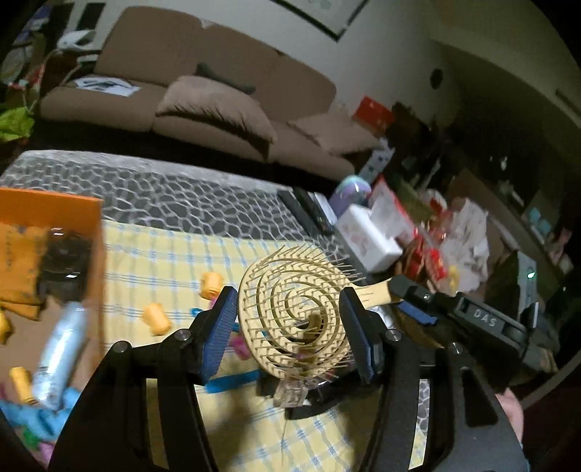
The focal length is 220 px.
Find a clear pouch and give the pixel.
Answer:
(290,392)

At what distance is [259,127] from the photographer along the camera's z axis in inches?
34.65

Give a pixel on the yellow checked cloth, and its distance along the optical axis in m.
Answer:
[152,261], 0.269 m

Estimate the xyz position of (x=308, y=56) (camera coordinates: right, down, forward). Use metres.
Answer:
(0.157, -1.437, 1.391)

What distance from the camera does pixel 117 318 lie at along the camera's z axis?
0.614 ft

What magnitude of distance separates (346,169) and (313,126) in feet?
1.329

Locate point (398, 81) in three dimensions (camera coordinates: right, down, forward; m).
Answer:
(1.228, -1.711, 1.867)

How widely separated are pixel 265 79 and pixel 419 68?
2042 millimetres

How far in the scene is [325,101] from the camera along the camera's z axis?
1.583 metres

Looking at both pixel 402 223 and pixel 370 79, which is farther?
pixel 370 79

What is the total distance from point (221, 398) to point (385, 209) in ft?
1.695

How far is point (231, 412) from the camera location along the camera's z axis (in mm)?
181

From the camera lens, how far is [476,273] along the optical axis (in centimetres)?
104.4

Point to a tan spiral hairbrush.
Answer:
[294,315]

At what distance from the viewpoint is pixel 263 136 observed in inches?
35.86

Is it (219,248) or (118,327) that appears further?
(219,248)

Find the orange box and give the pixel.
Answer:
[54, 203]

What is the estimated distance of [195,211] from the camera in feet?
1.284

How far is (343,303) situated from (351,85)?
7.409 ft

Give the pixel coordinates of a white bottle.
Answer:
[58, 355]

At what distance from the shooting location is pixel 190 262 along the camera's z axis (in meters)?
0.306

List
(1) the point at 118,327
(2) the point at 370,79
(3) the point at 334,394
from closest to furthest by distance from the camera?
1. (1) the point at 118,327
2. (3) the point at 334,394
3. (2) the point at 370,79

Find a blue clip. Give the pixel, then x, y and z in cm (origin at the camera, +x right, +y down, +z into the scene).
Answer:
(232,381), at (-6.4, 16.9, 21.2)
